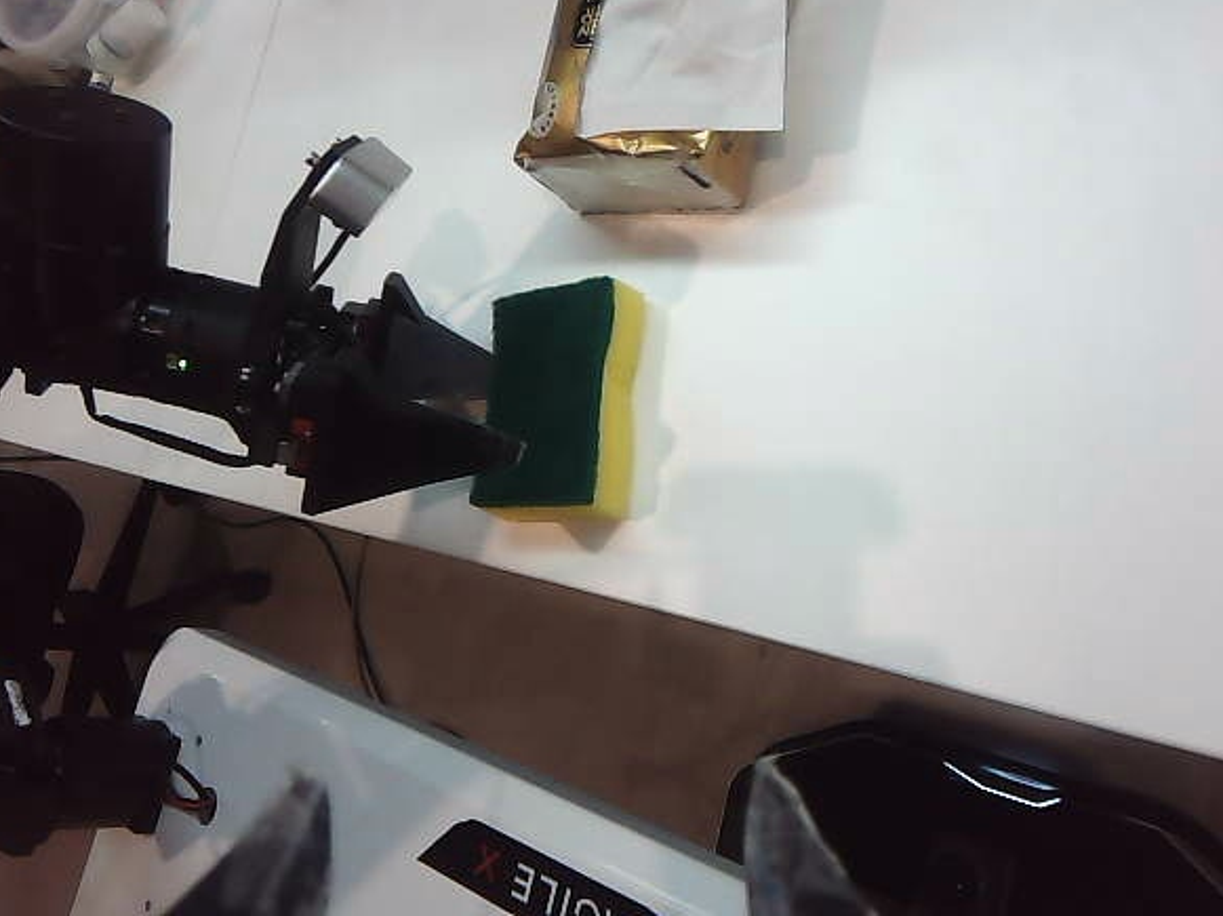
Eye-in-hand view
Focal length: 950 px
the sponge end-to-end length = 10.6 centimeters
